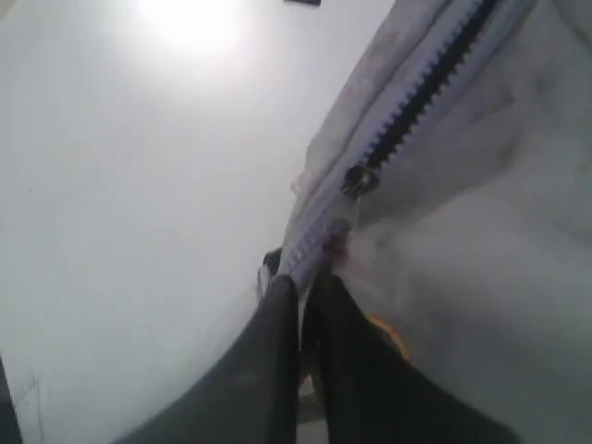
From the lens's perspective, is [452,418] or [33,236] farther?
[33,236]

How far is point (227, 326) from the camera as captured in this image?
341mm

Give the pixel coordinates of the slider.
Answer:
(360,178)

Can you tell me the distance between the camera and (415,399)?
0.217ft

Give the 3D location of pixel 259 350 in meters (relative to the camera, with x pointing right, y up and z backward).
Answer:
(-0.006, -0.027, -0.083)

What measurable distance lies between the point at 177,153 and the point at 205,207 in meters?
0.075

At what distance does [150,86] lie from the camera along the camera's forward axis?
1.614 feet

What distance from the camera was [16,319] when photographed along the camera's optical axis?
1.565ft

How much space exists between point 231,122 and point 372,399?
36.5 cm

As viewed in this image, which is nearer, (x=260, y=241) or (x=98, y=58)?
(x=260, y=241)

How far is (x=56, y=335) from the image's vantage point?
0.437 m

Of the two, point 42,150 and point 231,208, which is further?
point 42,150

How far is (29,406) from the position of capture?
1.393ft

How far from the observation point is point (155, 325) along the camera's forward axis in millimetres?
377

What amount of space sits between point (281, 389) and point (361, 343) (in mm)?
19

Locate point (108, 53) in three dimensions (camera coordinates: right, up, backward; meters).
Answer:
(-0.226, 0.181, -0.558)

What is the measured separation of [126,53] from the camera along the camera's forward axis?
1.766ft

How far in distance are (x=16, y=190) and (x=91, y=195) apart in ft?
0.496
